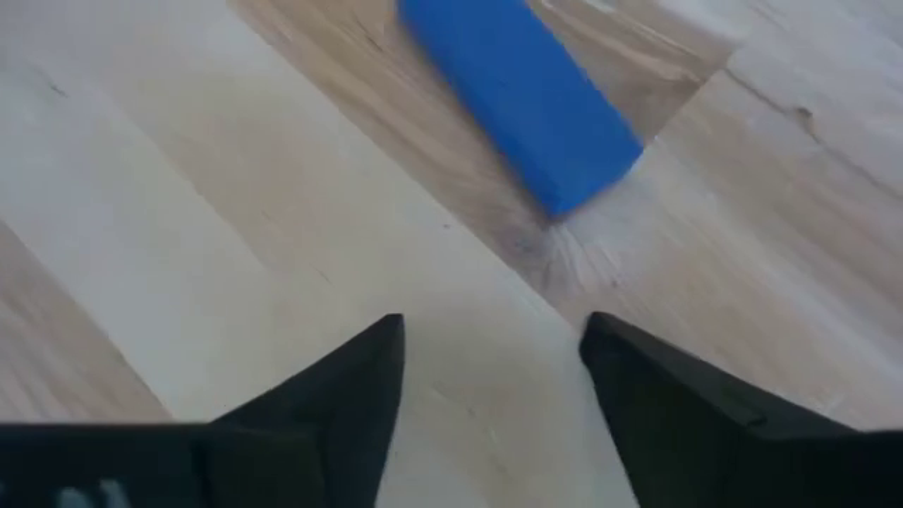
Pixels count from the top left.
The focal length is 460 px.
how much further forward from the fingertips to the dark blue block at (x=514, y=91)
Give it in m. Around 0.011 meters to go.
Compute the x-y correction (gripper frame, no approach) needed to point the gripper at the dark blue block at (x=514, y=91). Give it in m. The gripper should go 0.002 meters to the right and 0.054 meters up.
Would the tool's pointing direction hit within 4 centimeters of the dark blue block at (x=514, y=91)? no
